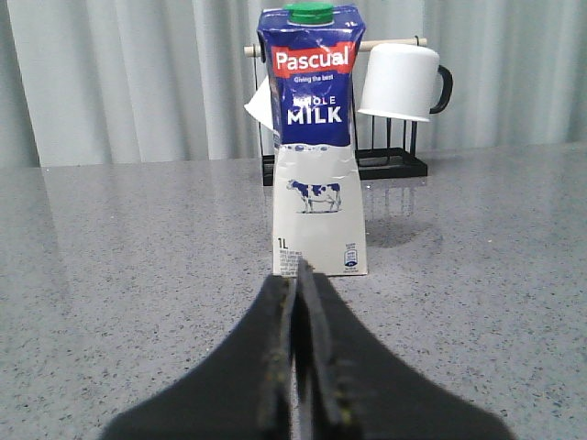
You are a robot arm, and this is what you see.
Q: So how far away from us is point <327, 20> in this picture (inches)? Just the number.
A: 12
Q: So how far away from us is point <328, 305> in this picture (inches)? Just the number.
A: 4
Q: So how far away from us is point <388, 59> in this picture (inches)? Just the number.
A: 21
